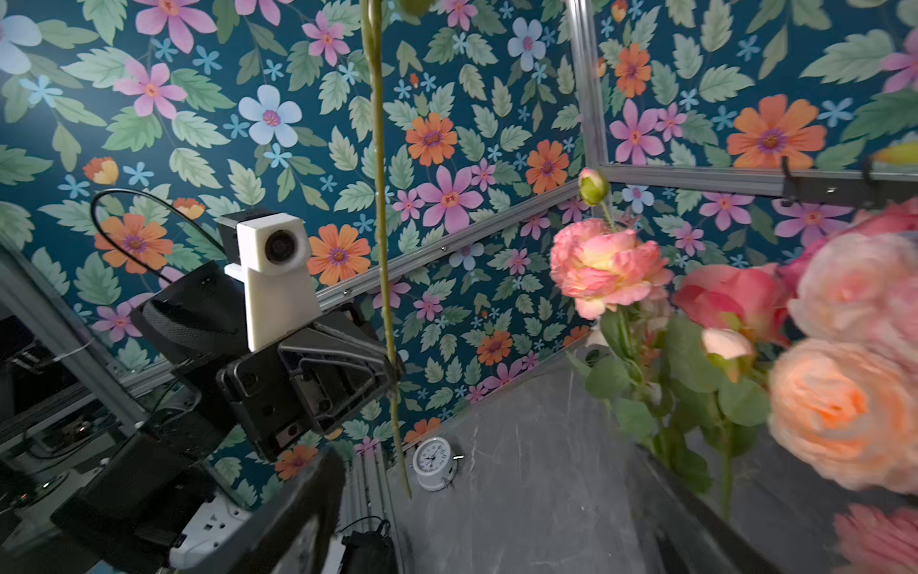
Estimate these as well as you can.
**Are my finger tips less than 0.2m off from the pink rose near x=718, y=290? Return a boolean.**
False

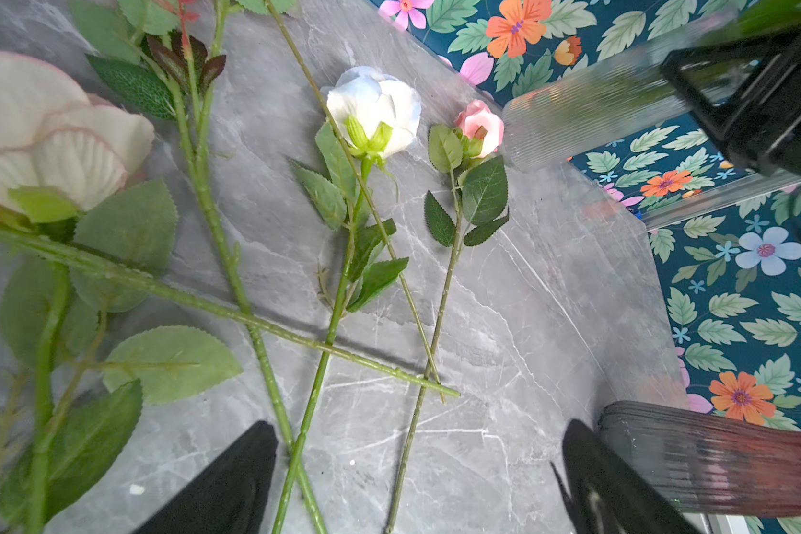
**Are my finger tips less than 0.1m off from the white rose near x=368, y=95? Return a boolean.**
False

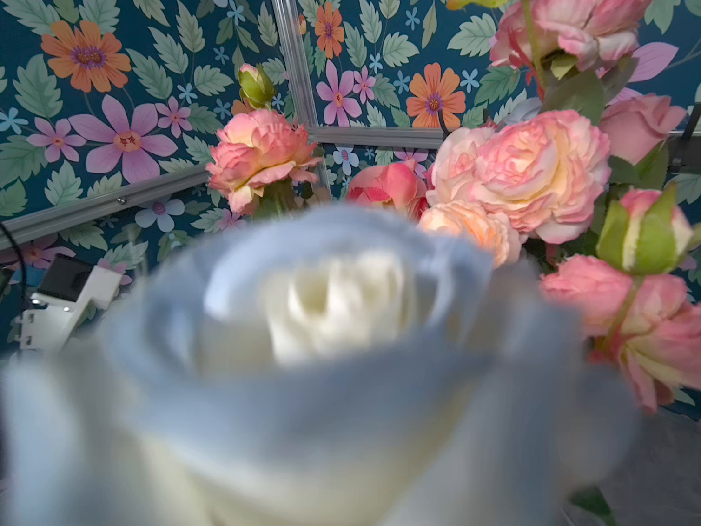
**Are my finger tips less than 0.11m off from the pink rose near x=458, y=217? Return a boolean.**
False

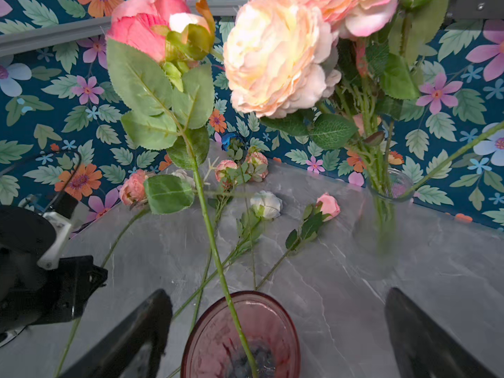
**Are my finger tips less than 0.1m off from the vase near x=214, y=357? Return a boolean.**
False

